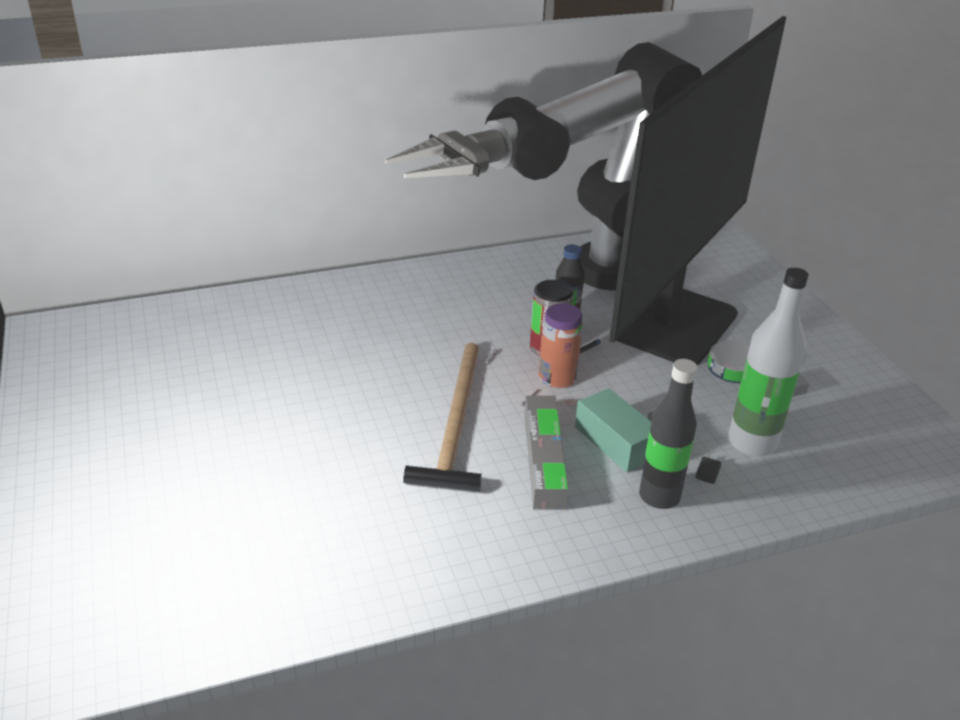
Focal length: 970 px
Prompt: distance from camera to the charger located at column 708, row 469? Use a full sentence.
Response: The image puts the charger located at column 708, row 469 at a depth of 1.41 meters.

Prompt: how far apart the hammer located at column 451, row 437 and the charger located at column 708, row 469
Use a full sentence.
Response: Taking depth into account, the hammer located at column 451, row 437 and the charger located at column 708, row 469 are 0.38 meters apart.

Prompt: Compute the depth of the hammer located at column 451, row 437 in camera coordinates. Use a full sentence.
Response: From where the picture was taken, the hammer located at column 451, row 437 is about 1.44 meters away.

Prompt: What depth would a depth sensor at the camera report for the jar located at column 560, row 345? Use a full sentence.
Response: The jar located at column 560, row 345 is at a depth of 1.52 meters.

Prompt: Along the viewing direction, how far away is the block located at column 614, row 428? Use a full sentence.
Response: In this image, the depth of the block located at column 614, row 428 is roughly 1.42 meters.

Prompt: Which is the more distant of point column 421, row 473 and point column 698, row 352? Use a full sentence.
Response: Of point column 421, row 473 and point column 698, row 352, the camera is farther from point column 698, row 352.

